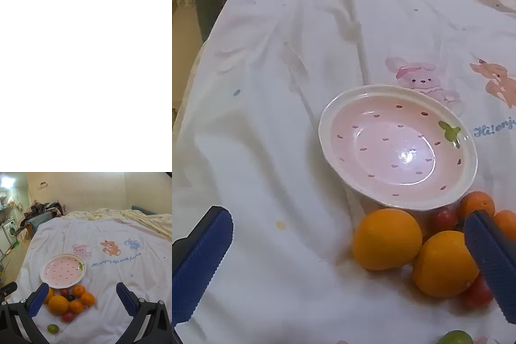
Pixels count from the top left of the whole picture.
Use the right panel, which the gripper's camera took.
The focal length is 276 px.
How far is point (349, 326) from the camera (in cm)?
17.8
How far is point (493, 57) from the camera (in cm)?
51.3
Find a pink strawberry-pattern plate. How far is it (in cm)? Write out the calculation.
Position in the image: (397, 149)
Edges: (322, 116), (473, 179)
Span in pixels = sqrt((473 - 322)**2 + (179 - 116)**2) = 164 px
True span ~ 19.6 cm
Distance from the camera = focal length * true span / span in pixels = 276 * 19.6 / 164 = 33.0 cm
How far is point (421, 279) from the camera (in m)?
0.204
